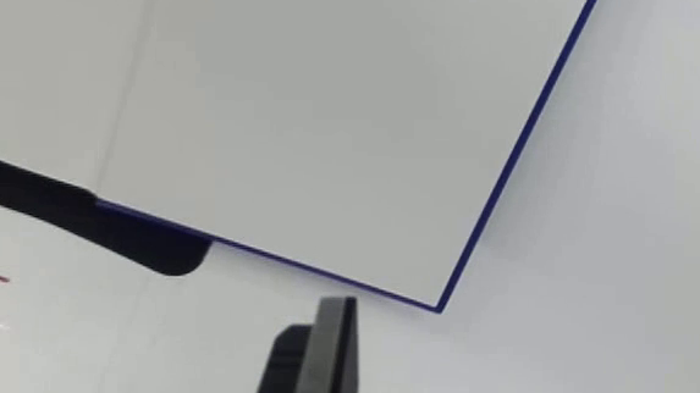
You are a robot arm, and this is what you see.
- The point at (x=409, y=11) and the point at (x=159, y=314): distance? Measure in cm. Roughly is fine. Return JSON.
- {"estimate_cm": 22}
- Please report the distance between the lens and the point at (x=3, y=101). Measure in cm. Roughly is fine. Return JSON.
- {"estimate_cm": 41}
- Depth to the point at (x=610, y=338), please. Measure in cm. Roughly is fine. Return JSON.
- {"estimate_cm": 47}
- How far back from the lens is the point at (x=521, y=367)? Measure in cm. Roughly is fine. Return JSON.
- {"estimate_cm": 48}
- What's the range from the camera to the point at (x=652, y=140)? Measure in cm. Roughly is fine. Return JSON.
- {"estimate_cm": 42}
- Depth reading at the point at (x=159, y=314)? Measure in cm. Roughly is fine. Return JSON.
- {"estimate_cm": 47}
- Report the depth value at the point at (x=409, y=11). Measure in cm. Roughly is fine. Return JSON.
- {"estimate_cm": 39}
